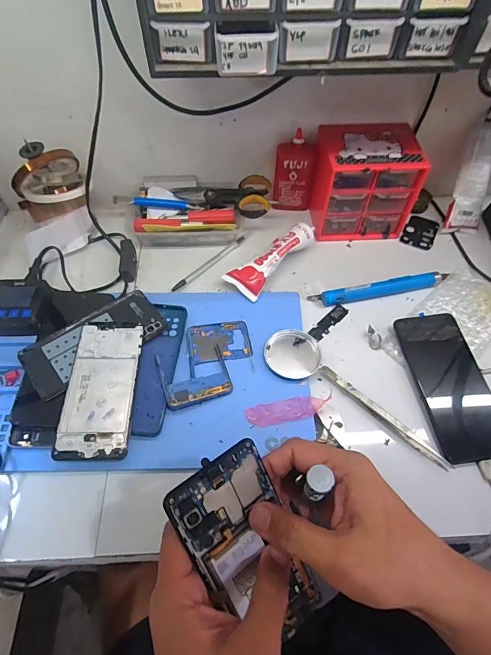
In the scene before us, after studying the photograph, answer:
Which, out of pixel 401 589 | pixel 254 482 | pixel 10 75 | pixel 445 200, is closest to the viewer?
pixel 401 589

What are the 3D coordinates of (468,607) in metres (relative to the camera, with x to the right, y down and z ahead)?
(0.134, 0.169, 0.224)

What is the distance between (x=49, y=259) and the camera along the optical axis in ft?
1.68

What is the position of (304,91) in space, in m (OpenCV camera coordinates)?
(0.077, -0.309, 0.488)

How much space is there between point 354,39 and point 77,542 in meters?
0.52

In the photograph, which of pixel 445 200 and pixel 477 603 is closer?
pixel 477 603

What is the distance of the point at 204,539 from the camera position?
24.7 cm

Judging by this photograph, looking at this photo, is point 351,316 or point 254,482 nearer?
point 254,482

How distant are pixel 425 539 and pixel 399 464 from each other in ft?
0.51

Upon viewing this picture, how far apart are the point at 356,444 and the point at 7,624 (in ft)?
1.33

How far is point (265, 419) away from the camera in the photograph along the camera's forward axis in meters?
0.39

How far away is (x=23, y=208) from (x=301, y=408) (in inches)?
17.76

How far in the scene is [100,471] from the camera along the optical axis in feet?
1.23

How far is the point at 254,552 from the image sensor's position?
25.9 centimetres

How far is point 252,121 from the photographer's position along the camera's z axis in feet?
1.63

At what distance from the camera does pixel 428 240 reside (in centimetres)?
55.1

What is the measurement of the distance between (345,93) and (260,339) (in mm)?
349

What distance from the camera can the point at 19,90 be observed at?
1.541 ft

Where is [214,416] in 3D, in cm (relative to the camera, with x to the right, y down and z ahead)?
(-3.4, 9.5, 39.7)

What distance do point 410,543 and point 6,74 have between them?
640 millimetres

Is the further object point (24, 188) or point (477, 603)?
point (24, 188)

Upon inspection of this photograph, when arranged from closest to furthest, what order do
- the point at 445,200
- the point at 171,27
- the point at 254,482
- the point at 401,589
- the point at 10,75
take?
the point at 401,589 → the point at 254,482 → the point at 171,27 → the point at 10,75 → the point at 445,200

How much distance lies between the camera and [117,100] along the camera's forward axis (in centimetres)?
47.7
